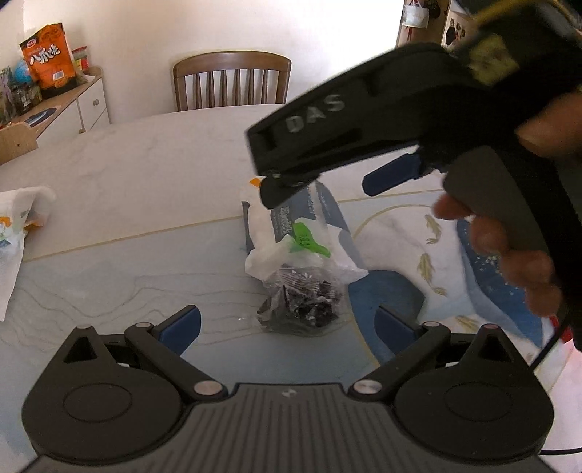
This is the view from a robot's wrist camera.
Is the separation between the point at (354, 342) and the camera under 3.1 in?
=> nope
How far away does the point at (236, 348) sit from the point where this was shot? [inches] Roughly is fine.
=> 7
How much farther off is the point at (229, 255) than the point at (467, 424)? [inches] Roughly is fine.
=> 7
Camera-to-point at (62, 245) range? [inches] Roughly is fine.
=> 8
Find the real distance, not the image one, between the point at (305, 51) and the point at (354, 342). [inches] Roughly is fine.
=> 46
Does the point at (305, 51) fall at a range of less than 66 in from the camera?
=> yep
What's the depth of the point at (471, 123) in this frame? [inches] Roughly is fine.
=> 3
